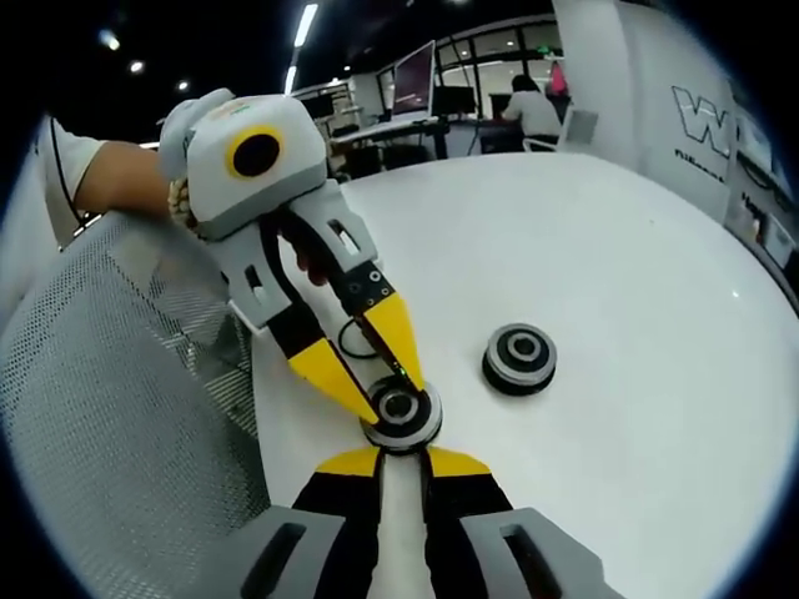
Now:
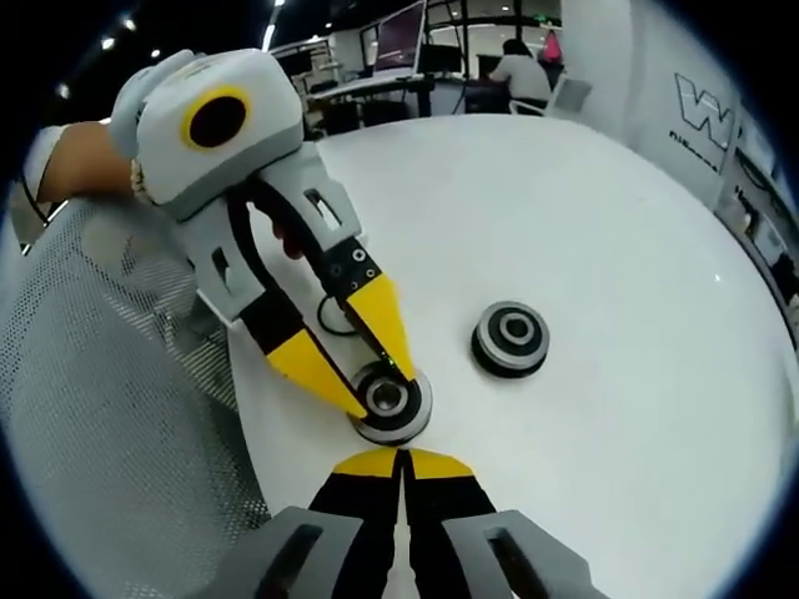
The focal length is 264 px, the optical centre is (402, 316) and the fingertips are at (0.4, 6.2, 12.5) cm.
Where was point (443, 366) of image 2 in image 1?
[455, 386]
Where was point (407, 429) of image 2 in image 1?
[417, 436]
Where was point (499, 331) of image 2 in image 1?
[508, 350]
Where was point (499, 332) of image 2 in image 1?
[508, 351]
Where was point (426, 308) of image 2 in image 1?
[439, 333]
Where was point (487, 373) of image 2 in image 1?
[498, 392]
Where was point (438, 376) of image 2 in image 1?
[450, 395]
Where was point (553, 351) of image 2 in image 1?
[561, 366]
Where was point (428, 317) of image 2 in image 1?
[442, 341]
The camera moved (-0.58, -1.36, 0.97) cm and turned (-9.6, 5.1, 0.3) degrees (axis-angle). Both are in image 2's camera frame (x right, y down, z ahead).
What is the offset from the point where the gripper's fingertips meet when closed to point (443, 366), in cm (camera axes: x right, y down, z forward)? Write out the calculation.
Match in image 1: (455, 386)
Lens distortion: small
Without the rotation = (455, 386) rotated by (9.6, -5.1, -0.3) degrees = (430, 339)
Shift in y = 339 - 366 = -27 px
Pixels from centre = 339 - 316 = 23 px
Depth = (focal length * move down - pixels from centre * move ahead) / shift = (264 * (-1.36) - 23 * 0.97) / (-27) = (-359.04 - 22.31) / (-27) = -381.35 / (-27) = 14.1 cm
Right of the camera = (x - centre x) * depth / focal length = (443 - 402) * 14.1 / 264 = 2.2 cm
Down from the camera = (y - centre y) * depth / focal length = (366 - 316) * 14.1 / 264 = 2.7 cm
From the fingertips = (right, down, depth) - fingertips = (2.2, 2.7, 14.1) - (0.4, 6.2, 12.5) = (1.8, -3.5, 1.6) cm
Is that point where the fingertips would close? no
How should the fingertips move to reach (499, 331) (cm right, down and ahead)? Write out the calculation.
Match in image 1: (508, 350)
Lens distortion: small
Without the rotation = (508, 350) rotated by (9.6, -5.1, -0.3) degrees = (481, 305)
Shift in y = 305 - 331 = -26 px
Pixels from centre = 305 - 316 = -11 px
Depth = (focal length * move down - pixels from centre * move ahead) / shift = (264 * (-1.36) - (-11) * 0.97) / (-26) = (-359.04 - (-10.67)) / (-26) = -348.37 / (-26) = 13.4 cm
Right of the camera ≈ 5.2 cm
Down from the camera ≈ 0.8 cm
From the fingertips = (right, down, depth) - fingertips = (5.2, 0.8, 13.4) - (0.4, 6.2, 12.5) = (4.8, -5.4, 0.9) cm
Is that point where the fingertips would close? no
